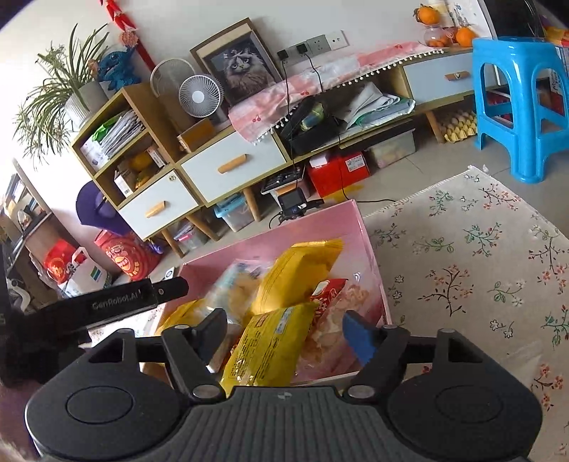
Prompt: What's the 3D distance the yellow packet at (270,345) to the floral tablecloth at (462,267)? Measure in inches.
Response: About 7.3 inches.

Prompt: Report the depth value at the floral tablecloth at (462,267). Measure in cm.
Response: About 20.7 centimeters from the camera.

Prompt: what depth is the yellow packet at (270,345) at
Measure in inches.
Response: It's about 6.5 inches away.

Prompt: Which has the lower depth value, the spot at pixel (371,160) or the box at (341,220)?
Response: The box at (341,220) is closer.

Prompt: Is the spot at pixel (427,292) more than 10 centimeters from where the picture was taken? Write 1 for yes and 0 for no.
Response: 1

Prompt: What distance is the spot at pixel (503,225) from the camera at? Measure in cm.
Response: It's roughly 20.9 centimeters from the lens.

